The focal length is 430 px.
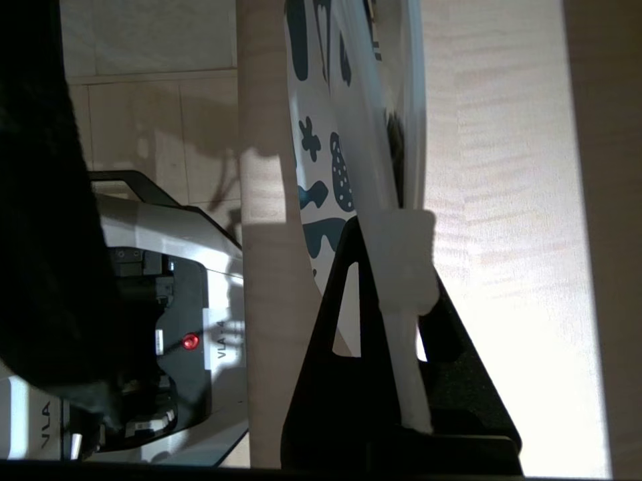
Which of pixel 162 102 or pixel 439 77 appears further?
pixel 162 102

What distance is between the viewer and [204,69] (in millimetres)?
1074

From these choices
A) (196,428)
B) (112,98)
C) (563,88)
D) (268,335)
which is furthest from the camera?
(112,98)

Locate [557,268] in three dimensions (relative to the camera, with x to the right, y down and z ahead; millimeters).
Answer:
(144, 17, 255)

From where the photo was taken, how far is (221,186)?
3.385 ft

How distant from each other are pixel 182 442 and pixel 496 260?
662mm

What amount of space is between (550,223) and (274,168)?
0.562ft

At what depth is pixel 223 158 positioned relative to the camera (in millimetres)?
1044

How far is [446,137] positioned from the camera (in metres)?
0.258

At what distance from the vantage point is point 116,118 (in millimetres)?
1048

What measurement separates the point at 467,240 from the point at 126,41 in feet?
3.641

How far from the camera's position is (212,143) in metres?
1.048

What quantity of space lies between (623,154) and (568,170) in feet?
0.137

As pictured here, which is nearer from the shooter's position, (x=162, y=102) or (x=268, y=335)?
(x=268, y=335)

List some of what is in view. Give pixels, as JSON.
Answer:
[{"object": "bag", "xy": [318, 154]}, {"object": "small white zip slider", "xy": [406, 257]}]

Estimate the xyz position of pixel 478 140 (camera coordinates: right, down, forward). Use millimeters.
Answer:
(97, -62, 259)

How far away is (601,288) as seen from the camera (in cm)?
25.6

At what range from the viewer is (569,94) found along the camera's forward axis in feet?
0.877
